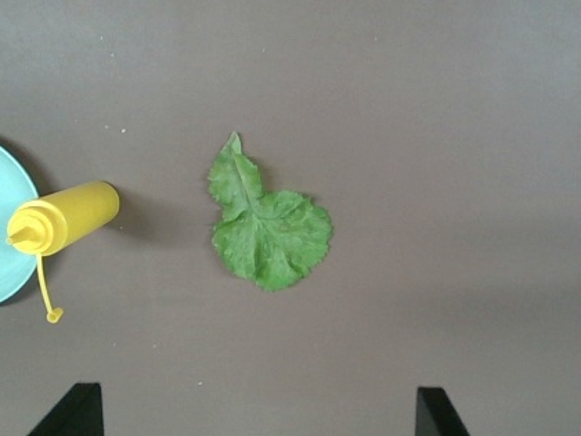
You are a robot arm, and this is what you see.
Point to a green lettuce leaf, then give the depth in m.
(266, 229), 0.568 meters
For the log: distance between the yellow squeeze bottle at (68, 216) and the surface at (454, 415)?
0.392 meters
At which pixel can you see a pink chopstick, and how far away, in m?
pink chopstick not visible
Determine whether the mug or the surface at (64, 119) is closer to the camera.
not in frame
